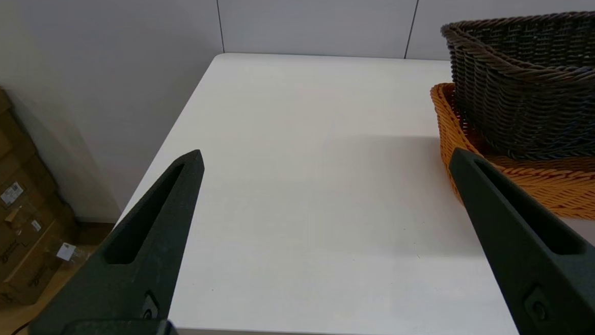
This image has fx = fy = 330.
> Checking: how far is the spot at pixel (557, 120) from my camera right now?
[A] 0.446 m
[B] 0.311 m
[C] 0.640 m
[D] 0.919 m
B
> farther from camera: the spot at pixel (430, 130) or the spot at pixel (454, 272)?
[A] the spot at pixel (454, 272)
[B] the spot at pixel (430, 130)
B
> The spot at pixel (99, 202) vs the spot at pixel (341, 243): is the first one farther from the camera?
[A] No
[B] Yes
B
